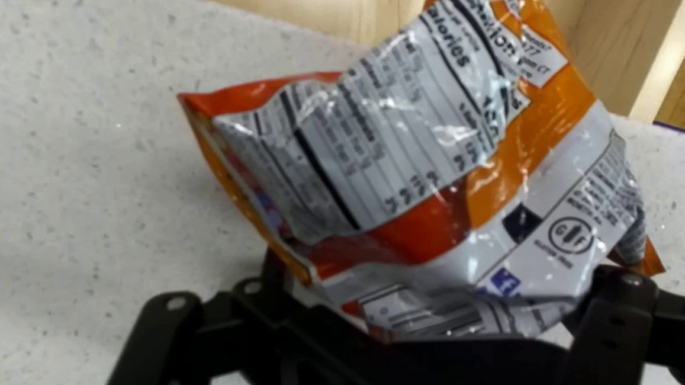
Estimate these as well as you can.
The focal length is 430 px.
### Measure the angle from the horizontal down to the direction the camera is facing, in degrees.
About 74 degrees

